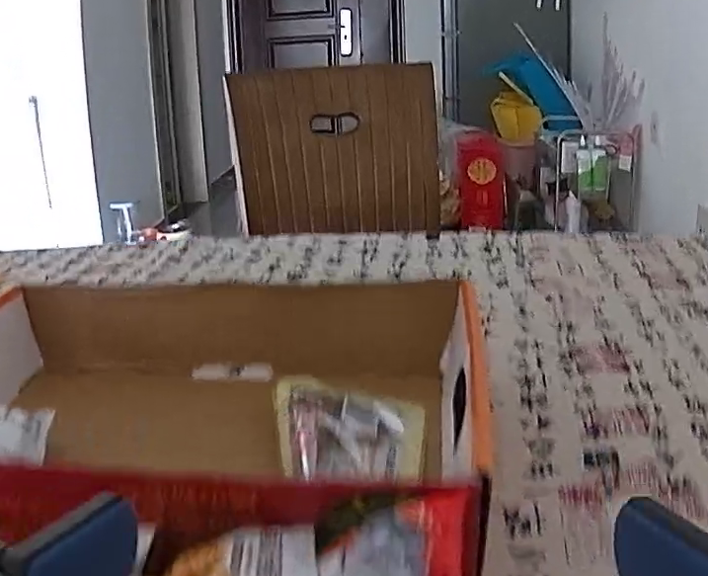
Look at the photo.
Looking at this photo, what's the depth of the point at (473,84) (inches)?
121.6
For the log: distance between the open red-and-orange cardboard box at (179,486) and the point at (409,158) (inches)?
45.3
i need the depth for the open red-and-orange cardboard box at (179,486)
(Unit: inches)
10.8
How far do you reckon the point at (473,84) is from the point at (412,316) (inches)?
110.4
